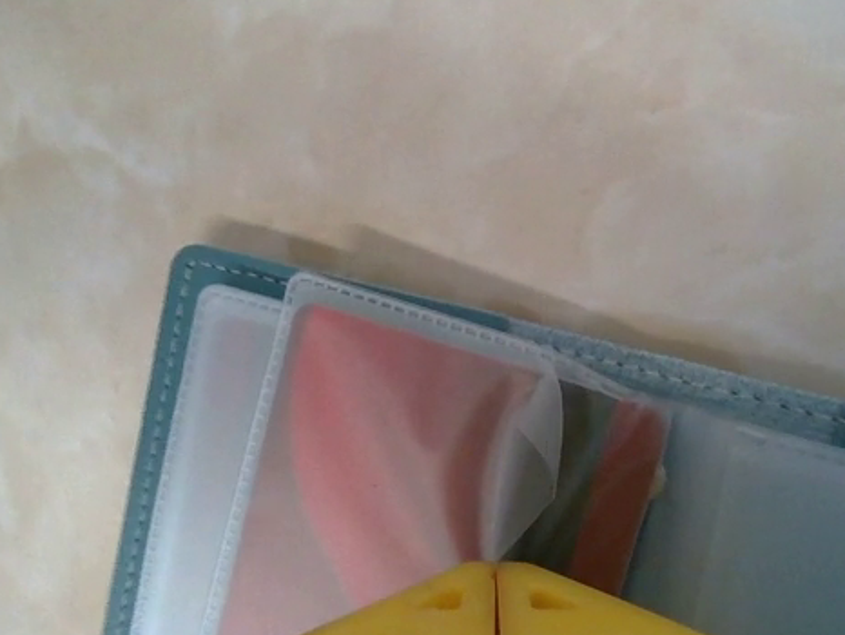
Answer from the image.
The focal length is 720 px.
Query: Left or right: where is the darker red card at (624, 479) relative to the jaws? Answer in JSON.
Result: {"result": "right"}
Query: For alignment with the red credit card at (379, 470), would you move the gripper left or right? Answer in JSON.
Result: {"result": "left"}
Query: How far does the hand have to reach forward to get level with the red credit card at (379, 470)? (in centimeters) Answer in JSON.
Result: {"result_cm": 1.2}
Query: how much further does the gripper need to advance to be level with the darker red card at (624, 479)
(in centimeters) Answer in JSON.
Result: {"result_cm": 0.5}
